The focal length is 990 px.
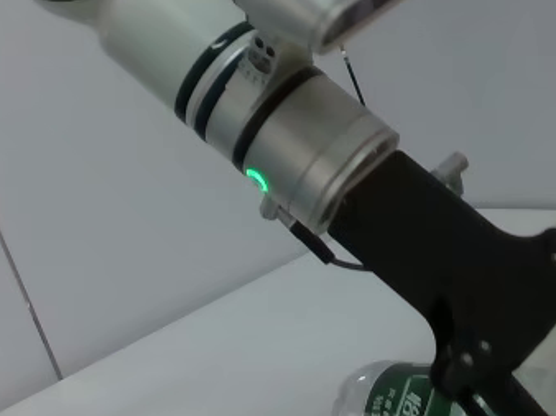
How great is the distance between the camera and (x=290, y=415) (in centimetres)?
67.0

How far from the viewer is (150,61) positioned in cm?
44.0

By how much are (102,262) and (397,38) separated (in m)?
0.365

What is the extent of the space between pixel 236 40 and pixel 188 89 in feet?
0.098

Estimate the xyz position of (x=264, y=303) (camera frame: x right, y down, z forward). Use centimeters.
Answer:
(-1.3, 9.0, 95.1)

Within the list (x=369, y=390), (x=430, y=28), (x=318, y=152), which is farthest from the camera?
(x=430, y=28)

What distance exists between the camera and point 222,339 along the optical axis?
2.917 feet

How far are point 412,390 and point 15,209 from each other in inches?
22.31

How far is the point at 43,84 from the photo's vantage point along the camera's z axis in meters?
0.949

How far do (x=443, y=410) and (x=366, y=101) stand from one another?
65.6 centimetres

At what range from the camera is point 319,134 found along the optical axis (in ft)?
1.338

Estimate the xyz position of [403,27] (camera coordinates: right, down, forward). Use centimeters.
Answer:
(12.4, -17.8, 96.6)

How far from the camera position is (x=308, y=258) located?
1.051m

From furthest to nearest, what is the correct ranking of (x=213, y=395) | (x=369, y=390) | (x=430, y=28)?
1. (x=430, y=28)
2. (x=213, y=395)
3. (x=369, y=390)

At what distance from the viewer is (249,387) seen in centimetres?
74.9

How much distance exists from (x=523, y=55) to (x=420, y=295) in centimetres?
49.0

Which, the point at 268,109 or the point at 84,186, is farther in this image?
the point at 84,186

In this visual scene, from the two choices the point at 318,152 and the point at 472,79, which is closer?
the point at 318,152

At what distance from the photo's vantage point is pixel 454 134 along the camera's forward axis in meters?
0.973

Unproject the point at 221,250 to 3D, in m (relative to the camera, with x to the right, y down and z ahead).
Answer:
(-0.058, 0.044, 1.033)

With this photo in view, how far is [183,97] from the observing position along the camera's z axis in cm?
43.2

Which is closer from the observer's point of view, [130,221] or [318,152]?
[318,152]

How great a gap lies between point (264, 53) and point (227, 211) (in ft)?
2.063
